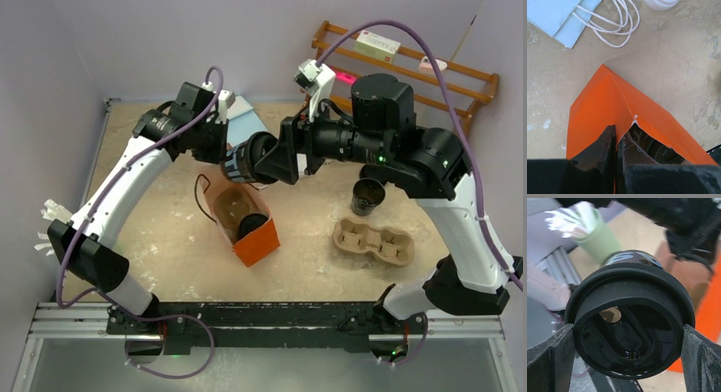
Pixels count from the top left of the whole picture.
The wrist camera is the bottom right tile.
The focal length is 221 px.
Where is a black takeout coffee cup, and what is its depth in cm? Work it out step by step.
Position in the image: (630, 326)
Edge pixels: (587, 276), (673, 362)
Size in pixels = sqrt((673 - 587)^2 + (362 - 276)^2) = 122 px
Real size: about 8.0 cm
Depth = focal length * real size / size in pixels = 221 * 8.0 / 122 = 14.5 cm
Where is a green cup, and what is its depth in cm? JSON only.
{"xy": [597, 236], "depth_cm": 61.8}
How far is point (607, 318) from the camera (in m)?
0.14
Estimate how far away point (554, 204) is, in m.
0.24
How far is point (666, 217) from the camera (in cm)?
26.3
